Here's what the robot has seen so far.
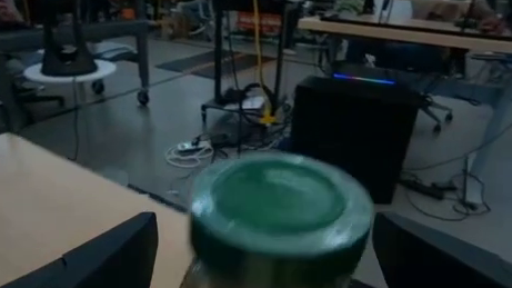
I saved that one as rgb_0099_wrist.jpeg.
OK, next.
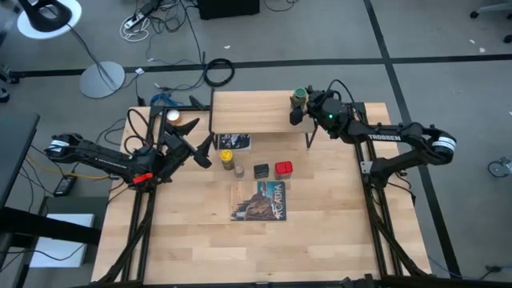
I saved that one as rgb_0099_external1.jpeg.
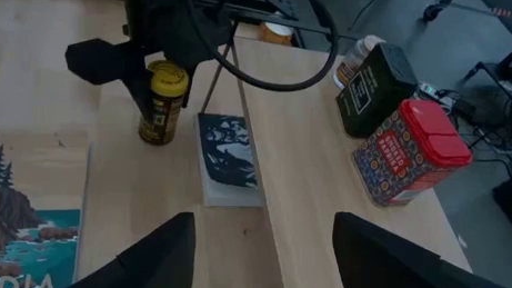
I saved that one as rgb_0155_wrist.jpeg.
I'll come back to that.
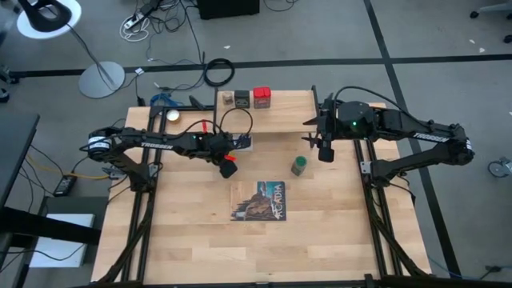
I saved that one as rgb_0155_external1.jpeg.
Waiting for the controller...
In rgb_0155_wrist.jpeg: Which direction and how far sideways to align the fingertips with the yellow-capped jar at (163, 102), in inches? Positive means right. -3.5
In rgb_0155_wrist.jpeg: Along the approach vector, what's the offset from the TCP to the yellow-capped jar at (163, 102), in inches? 12.6
